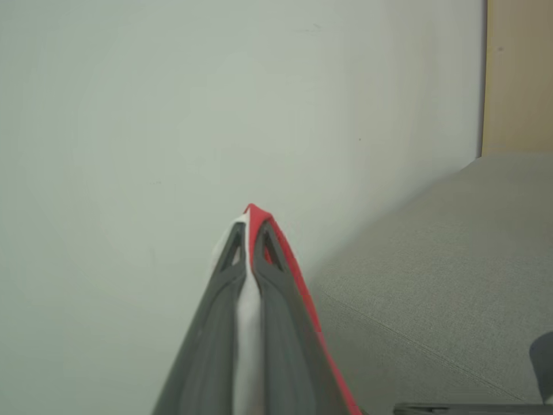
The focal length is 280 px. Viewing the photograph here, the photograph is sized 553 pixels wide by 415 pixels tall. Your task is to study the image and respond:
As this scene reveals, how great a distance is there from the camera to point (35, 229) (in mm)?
394

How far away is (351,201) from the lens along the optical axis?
89.6 centimetres

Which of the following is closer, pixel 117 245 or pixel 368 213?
pixel 117 245

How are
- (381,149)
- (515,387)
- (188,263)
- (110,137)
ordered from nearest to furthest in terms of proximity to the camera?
(515,387) → (110,137) → (188,263) → (381,149)

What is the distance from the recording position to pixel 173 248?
0.546 metres

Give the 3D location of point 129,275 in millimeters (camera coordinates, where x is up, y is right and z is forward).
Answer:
(-129, -276, 497)

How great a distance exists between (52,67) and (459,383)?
0.748m

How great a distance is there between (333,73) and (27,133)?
670 mm

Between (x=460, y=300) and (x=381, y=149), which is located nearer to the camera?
(x=460, y=300)

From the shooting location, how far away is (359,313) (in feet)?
1.723

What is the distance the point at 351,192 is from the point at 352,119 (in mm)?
217

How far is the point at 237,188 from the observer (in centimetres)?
62.4

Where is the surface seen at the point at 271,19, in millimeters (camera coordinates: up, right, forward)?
(398, -10, 599)

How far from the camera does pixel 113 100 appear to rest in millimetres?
439

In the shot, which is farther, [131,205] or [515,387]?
[131,205]

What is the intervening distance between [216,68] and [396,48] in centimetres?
61.4

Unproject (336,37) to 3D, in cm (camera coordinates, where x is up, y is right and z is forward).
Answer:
(42.3, 14.7, 71.7)

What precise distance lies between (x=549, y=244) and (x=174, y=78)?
77.2cm

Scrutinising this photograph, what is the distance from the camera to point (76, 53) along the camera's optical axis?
394 mm

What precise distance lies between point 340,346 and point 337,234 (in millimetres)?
387

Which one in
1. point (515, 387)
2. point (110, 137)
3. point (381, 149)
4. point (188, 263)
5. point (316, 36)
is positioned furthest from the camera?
point (381, 149)

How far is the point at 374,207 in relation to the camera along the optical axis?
0.980 metres

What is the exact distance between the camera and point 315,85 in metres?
0.712
